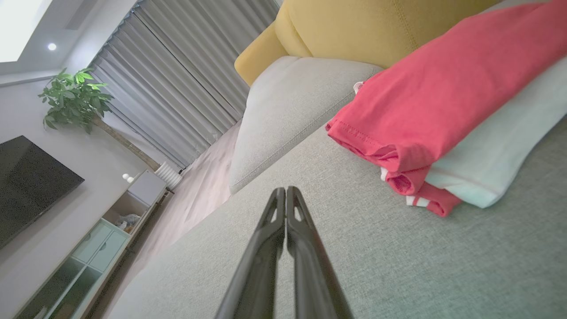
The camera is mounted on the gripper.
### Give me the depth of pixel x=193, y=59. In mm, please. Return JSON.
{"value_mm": 3210}

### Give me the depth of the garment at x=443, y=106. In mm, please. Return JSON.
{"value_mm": 151}

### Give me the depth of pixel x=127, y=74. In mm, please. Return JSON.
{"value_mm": 3210}

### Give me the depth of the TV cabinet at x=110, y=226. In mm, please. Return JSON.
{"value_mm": 2039}

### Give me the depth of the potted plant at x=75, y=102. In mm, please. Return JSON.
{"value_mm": 2502}

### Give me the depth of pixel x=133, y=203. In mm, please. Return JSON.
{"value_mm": 2496}

